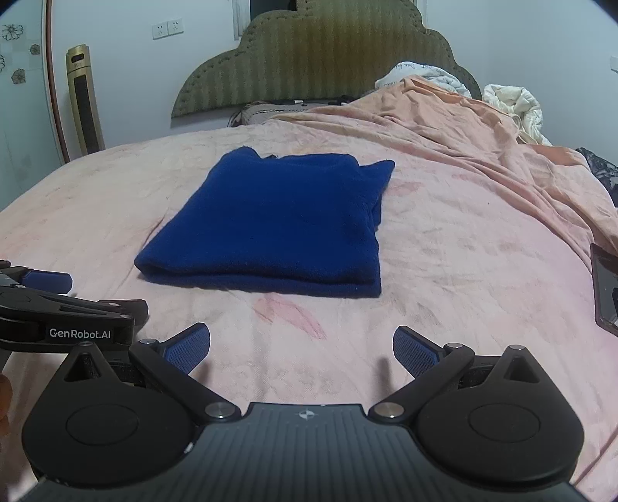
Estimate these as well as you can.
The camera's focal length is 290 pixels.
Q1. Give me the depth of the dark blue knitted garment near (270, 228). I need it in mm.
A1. Maybe 246 mm.

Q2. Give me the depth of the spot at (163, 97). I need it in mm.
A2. Maybe 1226 mm.

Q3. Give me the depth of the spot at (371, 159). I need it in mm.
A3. Maybe 442 mm.

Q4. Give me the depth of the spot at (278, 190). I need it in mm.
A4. Maybe 290 mm.

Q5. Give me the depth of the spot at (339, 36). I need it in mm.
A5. Maybe 1233 mm.

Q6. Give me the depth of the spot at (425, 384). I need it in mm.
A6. Maybe 68 mm.

